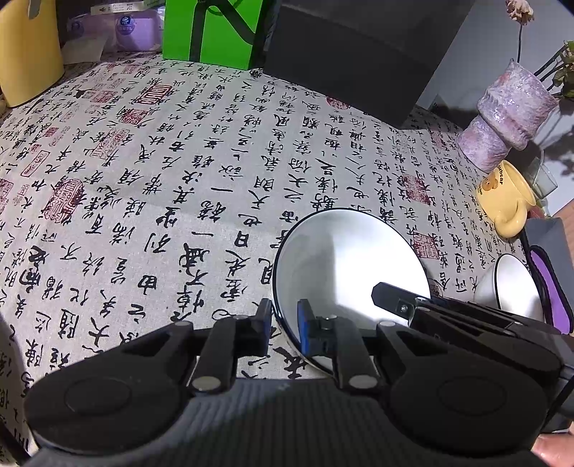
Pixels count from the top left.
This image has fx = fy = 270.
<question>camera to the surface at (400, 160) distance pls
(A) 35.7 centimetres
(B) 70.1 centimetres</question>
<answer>A</answer>
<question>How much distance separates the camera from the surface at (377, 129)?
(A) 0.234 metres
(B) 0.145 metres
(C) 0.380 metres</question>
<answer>C</answer>
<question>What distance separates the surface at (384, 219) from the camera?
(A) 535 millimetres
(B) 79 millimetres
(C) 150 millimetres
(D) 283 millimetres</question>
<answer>D</answer>
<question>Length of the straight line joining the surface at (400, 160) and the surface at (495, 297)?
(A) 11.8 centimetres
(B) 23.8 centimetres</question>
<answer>B</answer>
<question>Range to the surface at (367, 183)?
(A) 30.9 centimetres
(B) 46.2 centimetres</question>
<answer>A</answer>
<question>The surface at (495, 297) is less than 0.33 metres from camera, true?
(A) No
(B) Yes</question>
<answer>B</answer>
